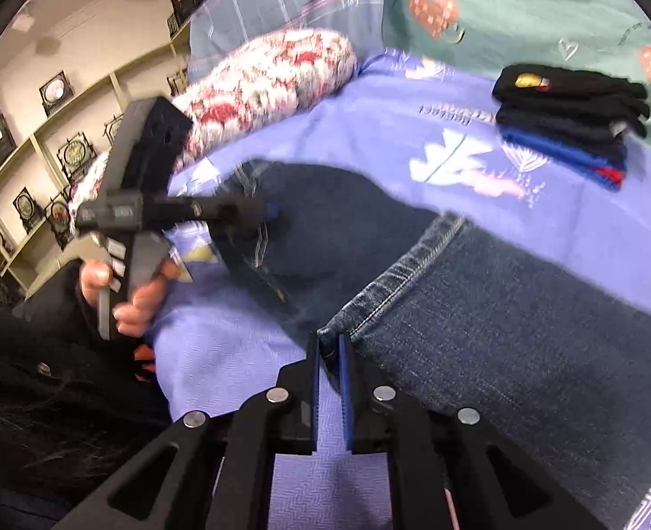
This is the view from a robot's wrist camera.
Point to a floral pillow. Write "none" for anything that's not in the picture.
(268, 81)
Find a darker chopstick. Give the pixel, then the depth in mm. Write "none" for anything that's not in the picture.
none
